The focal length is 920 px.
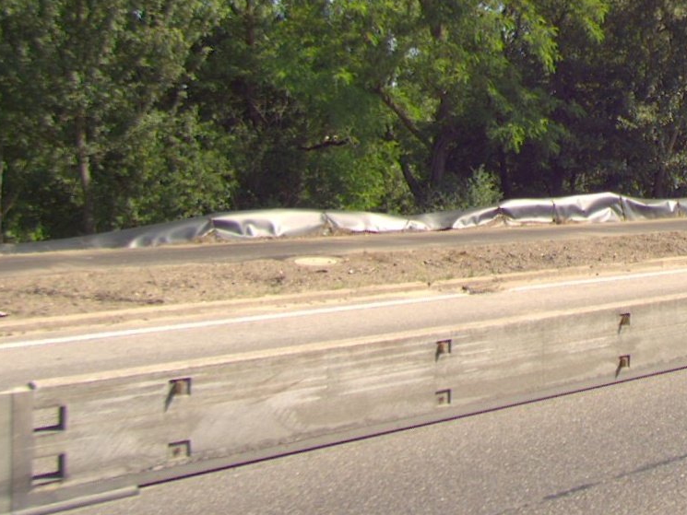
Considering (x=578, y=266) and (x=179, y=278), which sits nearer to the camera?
(x=179, y=278)

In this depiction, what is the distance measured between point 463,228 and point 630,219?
370cm

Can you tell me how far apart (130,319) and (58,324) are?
0.60 m

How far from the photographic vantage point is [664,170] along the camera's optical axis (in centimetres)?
2193

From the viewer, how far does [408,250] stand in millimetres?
12170

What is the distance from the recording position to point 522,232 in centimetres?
1464

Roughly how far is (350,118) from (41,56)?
16.4ft

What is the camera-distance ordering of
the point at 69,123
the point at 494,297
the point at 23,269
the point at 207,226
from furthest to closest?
the point at 69,123, the point at 207,226, the point at 23,269, the point at 494,297

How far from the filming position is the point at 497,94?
21736 millimetres

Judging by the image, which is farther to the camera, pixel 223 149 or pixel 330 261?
pixel 223 149

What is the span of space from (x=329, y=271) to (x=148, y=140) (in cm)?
607

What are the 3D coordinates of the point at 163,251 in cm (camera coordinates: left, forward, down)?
(221, 1252, -11)

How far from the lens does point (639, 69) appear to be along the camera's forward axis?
957 inches

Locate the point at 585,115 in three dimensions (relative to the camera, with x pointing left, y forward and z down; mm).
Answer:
(-5780, 21384, -3266)

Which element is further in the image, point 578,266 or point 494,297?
point 578,266

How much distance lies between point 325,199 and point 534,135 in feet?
15.3

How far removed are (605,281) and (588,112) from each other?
11848 mm

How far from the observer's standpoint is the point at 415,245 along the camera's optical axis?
41.6ft

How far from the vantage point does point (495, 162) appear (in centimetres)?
2249

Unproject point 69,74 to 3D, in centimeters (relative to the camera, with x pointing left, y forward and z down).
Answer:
(405, 1496, -273)

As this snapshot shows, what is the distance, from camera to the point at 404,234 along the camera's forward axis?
14.6 m

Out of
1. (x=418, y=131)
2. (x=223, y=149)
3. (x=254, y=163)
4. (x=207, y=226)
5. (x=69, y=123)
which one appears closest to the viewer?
(x=207, y=226)

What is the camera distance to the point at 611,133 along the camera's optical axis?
21.1 m
